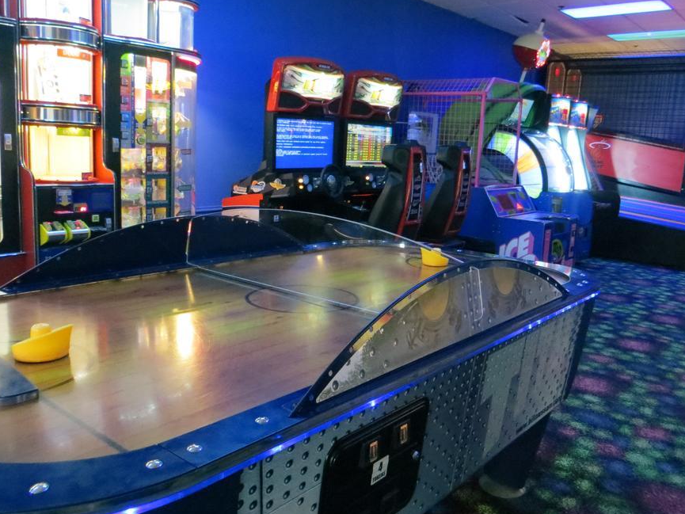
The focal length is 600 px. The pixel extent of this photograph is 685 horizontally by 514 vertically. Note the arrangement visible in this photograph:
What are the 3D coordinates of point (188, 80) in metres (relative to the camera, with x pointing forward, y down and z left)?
(3.98, -1.16, 1.01)

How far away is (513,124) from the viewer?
6345mm

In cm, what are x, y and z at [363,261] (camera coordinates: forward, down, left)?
(215, 2, -7)

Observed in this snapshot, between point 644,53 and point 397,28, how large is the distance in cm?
497

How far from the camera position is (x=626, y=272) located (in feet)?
20.7

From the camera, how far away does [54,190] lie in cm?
323

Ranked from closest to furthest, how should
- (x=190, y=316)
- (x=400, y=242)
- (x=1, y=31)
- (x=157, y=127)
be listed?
(x=190, y=316) → (x=400, y=242) → (x=1, y=31) → (x=157, y=127)

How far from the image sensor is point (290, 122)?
470 centimetres

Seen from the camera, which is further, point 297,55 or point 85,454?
point 297,55

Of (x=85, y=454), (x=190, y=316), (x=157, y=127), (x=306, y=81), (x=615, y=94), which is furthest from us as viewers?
(x=615, y=94)

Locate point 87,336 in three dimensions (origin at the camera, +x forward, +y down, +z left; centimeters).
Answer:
(124, 16, 52)

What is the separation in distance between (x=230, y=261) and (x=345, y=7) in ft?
14.5

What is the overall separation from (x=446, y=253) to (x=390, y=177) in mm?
2466

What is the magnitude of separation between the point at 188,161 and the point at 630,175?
22.4 feet

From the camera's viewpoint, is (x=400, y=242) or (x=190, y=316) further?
(x=400, y=242)

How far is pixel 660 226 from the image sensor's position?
6665 mm

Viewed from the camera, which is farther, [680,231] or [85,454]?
[680,231]

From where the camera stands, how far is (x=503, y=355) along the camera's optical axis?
54.4 inches

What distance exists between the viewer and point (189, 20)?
403 cm

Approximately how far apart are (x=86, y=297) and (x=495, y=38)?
7.56 metres

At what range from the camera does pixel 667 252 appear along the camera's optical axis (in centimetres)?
665

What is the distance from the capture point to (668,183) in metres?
8.27

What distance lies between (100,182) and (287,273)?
2015 mm
